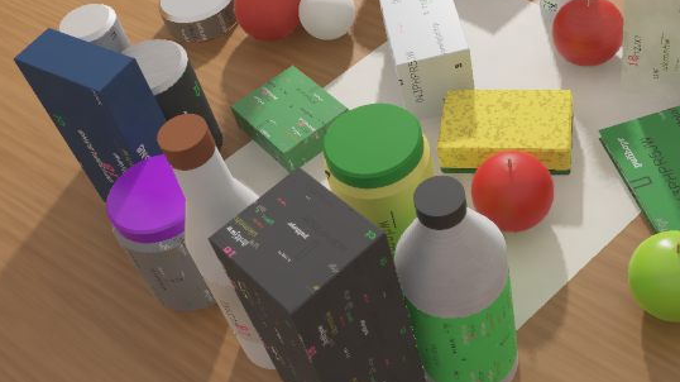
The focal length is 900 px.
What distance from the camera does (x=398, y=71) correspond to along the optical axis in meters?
0.77

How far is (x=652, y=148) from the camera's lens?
729 mm

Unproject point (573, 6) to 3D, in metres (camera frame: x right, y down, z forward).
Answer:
(0.207, -0.163, 0.787)

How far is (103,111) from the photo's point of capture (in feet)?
2.21

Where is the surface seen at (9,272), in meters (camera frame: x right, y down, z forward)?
(-0.289, 0.071, 0.802)

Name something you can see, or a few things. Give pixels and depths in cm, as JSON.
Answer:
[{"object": "bottle", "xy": [458, 294], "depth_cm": 53.4}, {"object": "can", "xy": [199, 6], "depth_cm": 93.7}, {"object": "box", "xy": [288, 117], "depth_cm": 81.5}]

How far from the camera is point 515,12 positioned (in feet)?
2.91

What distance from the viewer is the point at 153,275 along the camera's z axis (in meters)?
0.69

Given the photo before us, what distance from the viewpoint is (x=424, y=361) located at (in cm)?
62.5

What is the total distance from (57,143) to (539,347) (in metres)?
0.52

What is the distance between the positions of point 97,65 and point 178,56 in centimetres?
10.9

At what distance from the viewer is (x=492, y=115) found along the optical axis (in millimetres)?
759

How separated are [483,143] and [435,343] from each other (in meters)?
0.22

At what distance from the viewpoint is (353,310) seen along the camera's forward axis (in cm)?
50.0
